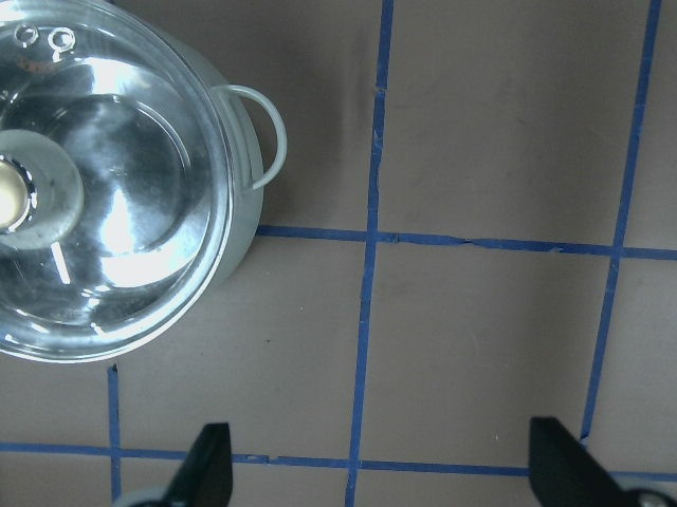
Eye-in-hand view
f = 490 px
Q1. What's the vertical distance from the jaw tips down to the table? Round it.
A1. 0.31 meters.

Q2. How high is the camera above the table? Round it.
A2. 0.46 meters.

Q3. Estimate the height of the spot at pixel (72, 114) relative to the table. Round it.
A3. 0.05 meters.

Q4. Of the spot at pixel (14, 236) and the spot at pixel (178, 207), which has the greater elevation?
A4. The spot at pixel (14, 236).

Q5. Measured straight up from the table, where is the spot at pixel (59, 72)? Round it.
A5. 0.07 meters.

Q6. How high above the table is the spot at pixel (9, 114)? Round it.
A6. 0.06 meters.

